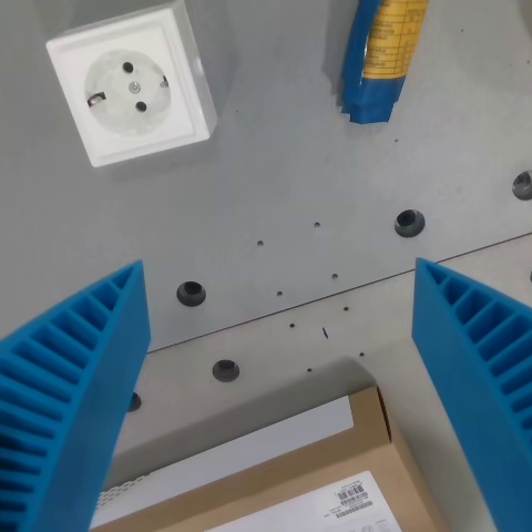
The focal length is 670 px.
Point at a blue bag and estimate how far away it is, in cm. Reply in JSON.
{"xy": [381, 55], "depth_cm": 32.7}
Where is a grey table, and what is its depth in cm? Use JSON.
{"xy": [286, 200], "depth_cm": 39.5}
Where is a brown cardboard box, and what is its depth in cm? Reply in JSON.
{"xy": [286, 483], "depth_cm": 40.7}
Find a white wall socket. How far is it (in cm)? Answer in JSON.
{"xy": [134, 84], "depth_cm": 33.2}
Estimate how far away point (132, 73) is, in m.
0.33
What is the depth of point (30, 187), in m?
0.39
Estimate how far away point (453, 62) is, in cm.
36.2
